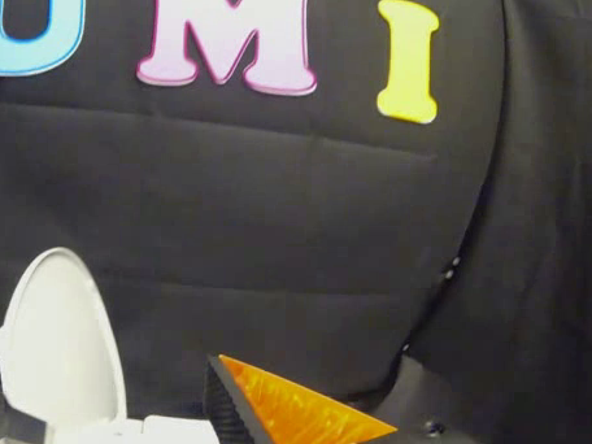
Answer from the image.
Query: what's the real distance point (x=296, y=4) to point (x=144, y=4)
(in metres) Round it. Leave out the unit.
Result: 0.33
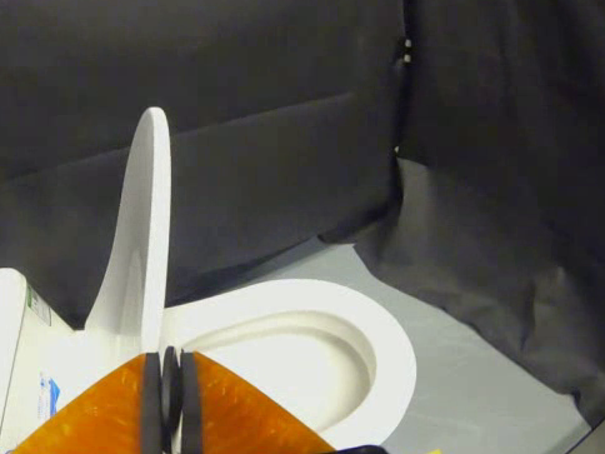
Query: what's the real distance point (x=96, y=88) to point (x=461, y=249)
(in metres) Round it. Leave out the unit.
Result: 1.07
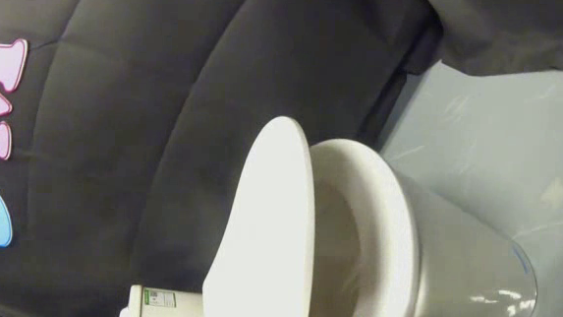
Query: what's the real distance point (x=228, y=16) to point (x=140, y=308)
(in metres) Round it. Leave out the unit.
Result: 0.75
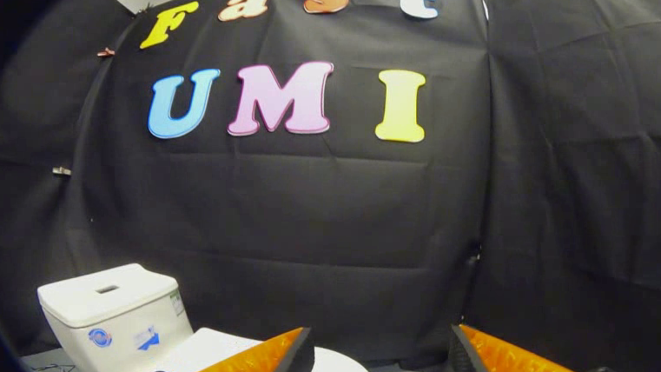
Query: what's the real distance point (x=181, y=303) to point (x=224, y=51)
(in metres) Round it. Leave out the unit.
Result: 1.09
